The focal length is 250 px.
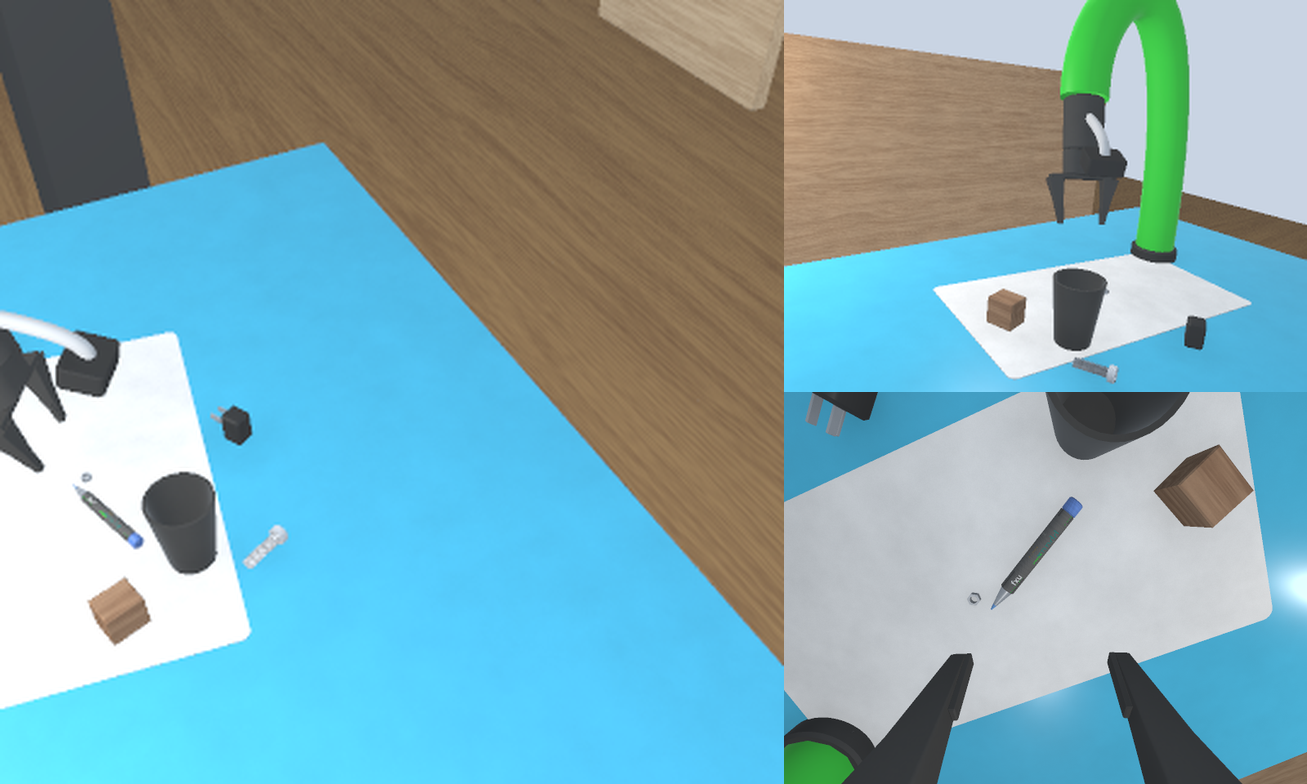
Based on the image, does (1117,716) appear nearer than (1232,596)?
No

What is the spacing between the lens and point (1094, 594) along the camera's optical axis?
0.21m

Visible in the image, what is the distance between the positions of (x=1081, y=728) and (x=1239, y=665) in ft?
0.54

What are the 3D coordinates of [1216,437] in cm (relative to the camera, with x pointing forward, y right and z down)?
(18.2, 12.6, -11.1)

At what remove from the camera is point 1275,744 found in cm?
26.4

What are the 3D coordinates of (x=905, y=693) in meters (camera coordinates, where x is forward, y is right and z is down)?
(0.238, -0.135, 0.102)

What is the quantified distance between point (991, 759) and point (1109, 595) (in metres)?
0.22

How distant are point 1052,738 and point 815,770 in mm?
209

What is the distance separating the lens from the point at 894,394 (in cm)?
17.3

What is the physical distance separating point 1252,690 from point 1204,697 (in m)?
0.05

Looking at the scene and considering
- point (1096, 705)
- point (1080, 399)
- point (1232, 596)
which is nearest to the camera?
point (1080, 399)

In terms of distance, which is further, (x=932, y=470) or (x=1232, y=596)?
(x=1232, y=596)

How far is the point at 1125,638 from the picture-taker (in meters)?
0.23

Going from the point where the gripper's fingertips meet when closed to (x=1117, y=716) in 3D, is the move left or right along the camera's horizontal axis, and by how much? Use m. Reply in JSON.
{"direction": "right", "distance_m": 0.075}

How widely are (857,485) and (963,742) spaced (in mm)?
255

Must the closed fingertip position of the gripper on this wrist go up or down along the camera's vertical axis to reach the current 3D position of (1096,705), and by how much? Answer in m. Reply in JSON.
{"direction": "down", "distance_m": 0.090}

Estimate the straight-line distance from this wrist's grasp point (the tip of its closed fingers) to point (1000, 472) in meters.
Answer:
0.15

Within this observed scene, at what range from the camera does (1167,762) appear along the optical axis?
2.40 inches

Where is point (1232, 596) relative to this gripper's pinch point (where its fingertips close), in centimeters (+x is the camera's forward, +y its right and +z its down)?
(11.6, 16.5, -2.1)

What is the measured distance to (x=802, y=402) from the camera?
173 millimetres

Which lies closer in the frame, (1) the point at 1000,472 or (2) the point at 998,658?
(1) the point at 1000,472

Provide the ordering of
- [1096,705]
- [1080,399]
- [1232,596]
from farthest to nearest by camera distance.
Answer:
[1096,705], [1232,596], [1080,399]

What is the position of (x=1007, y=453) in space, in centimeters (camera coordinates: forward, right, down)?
(18.3, -2.8, -10.0)

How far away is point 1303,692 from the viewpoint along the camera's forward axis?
0.808 ft

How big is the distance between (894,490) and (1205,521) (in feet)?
0.74

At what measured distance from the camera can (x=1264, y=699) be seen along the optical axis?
0.25 meters

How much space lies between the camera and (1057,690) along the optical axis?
0.787ft
